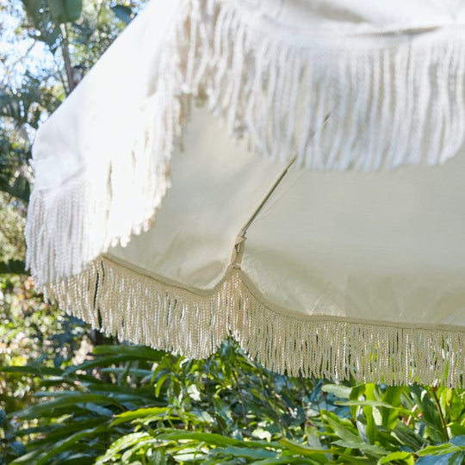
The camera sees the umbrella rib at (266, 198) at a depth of 8.6 ft.
